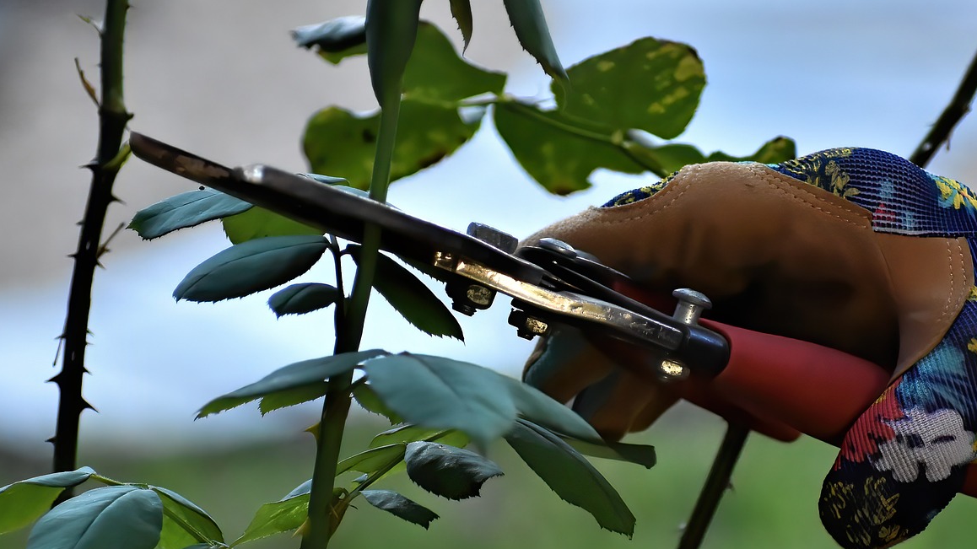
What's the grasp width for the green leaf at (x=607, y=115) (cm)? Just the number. 2.9
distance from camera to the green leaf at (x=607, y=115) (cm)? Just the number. 46.6
